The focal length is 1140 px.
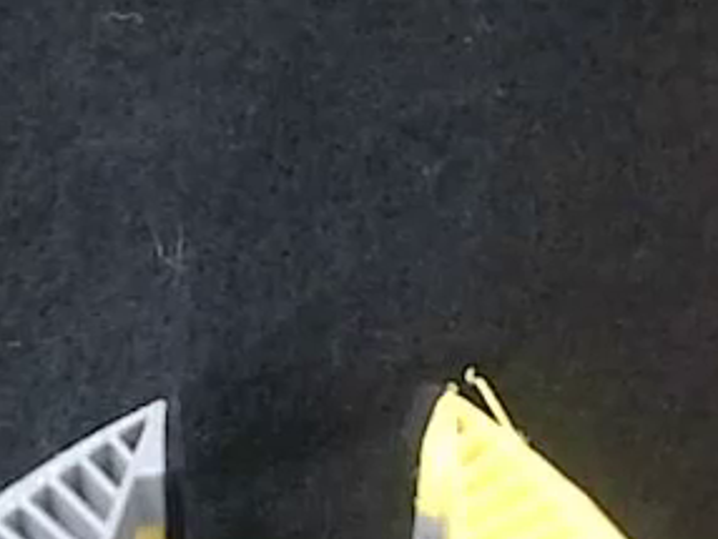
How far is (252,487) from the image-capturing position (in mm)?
135

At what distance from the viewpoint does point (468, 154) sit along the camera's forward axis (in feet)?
0.464

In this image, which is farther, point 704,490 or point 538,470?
point 704,490

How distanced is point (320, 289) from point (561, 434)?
0.109ft

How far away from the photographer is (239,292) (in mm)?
137

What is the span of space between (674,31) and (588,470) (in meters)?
0.055

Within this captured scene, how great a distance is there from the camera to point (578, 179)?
0.469 feet

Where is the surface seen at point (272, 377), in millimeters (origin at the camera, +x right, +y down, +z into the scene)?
(-10, 13, 136)

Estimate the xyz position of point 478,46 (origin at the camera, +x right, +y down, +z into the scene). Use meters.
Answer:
(0.015, -0.028, 0.143)

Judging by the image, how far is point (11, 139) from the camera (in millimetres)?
135

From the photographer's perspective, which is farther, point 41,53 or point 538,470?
point 41,53

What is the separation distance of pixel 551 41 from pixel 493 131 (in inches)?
0.53

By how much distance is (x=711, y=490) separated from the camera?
0.141m

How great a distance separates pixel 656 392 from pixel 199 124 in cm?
6.4

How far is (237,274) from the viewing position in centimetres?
13.7

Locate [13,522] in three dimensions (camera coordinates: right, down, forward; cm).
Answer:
(-3.2, 2.4, 10.4)

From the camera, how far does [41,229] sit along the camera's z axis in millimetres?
135

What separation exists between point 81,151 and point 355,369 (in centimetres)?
4.2

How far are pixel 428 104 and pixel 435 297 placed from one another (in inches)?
0.94

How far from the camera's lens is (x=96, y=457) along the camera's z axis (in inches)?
4.47

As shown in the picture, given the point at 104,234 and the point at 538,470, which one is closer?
the point at 538,470
